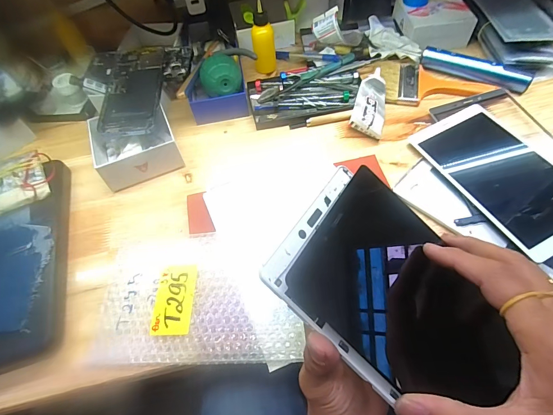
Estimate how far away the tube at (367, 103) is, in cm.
46.7
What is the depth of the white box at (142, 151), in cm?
44.3
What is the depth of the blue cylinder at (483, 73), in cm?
48.5
